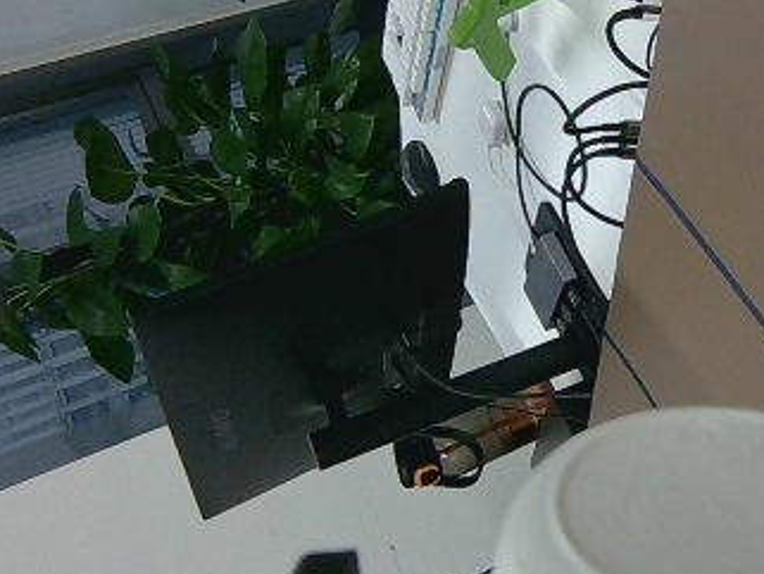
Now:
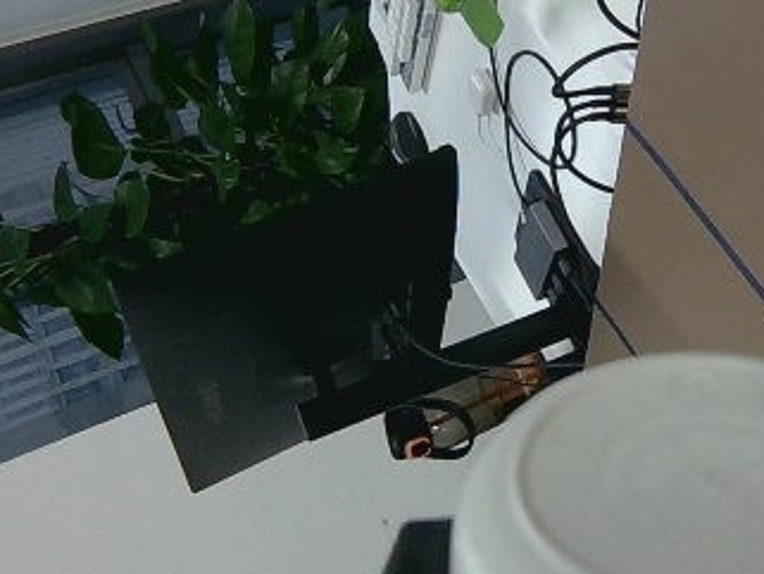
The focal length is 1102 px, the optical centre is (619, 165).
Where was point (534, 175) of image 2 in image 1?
[544, 206]
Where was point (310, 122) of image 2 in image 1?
[321, 148]
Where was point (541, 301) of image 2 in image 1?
[550, 331]
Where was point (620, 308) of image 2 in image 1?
[629, 342]
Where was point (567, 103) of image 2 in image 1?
[578, 139]
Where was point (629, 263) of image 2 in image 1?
[639, 297]
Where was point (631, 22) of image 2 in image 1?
[641, 61]
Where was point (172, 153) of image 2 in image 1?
[184, 177]
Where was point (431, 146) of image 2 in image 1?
[444, 177]
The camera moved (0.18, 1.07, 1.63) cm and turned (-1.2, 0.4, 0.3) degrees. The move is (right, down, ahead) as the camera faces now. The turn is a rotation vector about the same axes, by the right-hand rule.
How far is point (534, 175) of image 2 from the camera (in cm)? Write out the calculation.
Same point in image 1: (544, 206)
Lens distortion: small
Without the rotation = (544, 206) rotated by (1.2, -0.4, -0.3) degrees = (536, 183)
Parallax in y = 183 - 175 = 8 px, too small to triangulate
Depth ~ 123.0 cm
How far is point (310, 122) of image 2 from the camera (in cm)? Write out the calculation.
Same point in image 1: (321, 148)
Lens distortion: small
Without the rotation = (321, 148) rotated by (1.2, -0.4, -0.3) degrees = (312, 126)
Parallax in y = 126 - 122 = 4 px, too small to triangulate
Depth ~ 289.2 cm
